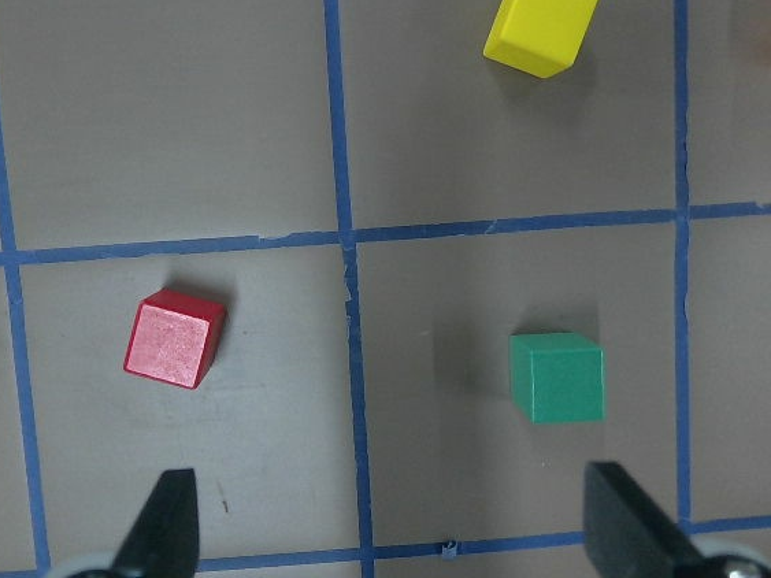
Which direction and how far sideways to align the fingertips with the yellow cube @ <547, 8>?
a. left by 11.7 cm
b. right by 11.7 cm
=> b
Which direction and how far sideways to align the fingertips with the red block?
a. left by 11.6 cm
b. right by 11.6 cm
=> a
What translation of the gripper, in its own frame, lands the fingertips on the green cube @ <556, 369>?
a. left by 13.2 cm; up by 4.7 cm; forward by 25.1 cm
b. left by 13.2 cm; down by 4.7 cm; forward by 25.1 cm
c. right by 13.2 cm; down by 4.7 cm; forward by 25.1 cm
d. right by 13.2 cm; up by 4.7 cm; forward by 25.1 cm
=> c
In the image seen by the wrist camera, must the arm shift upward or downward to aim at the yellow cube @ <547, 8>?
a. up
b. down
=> a
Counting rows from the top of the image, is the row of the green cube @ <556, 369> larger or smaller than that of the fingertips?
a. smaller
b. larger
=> a
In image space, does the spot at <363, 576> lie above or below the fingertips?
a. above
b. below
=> b
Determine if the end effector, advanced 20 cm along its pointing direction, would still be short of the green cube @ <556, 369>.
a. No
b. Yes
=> b
